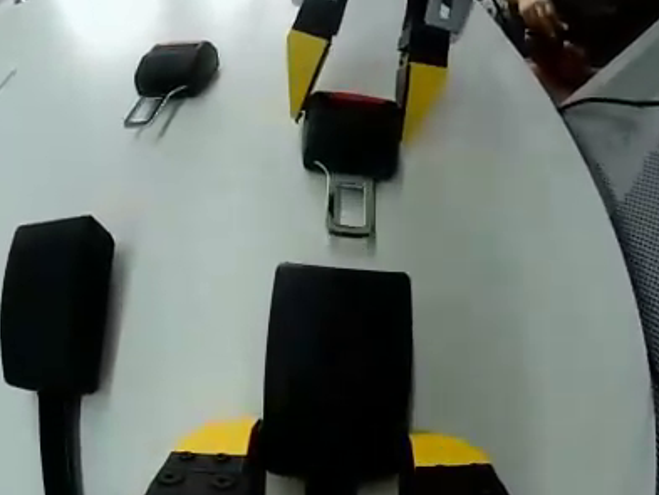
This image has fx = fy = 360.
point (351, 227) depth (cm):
16.2
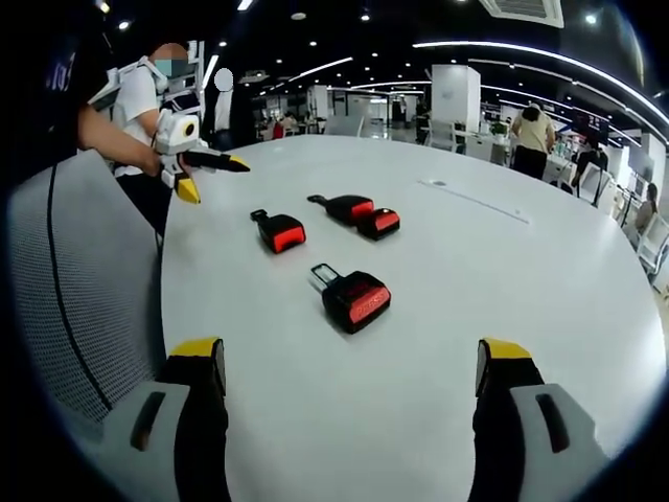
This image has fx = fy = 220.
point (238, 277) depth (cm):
24.5
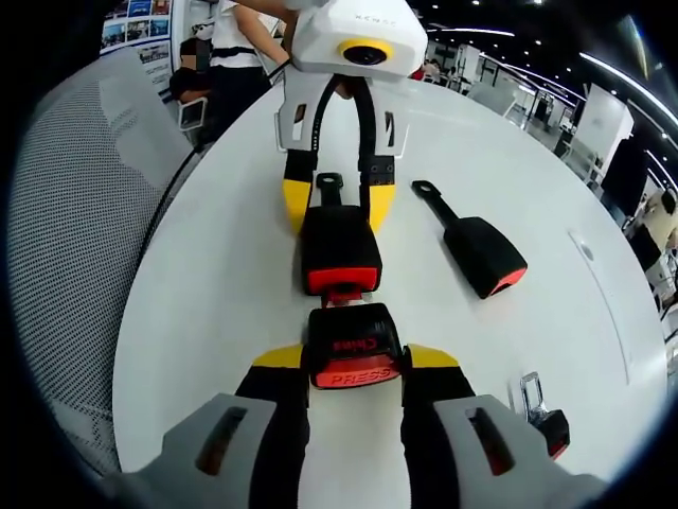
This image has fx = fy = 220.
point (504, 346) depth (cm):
12.9
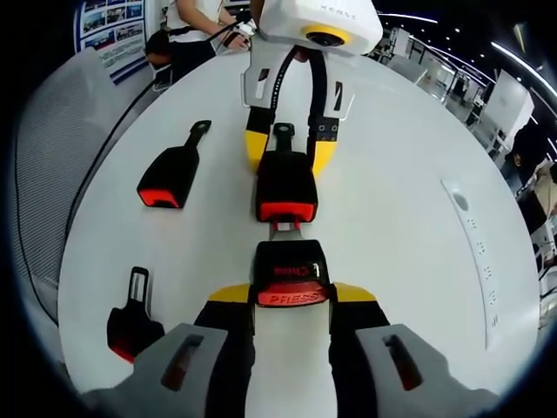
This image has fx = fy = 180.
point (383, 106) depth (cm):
34.3
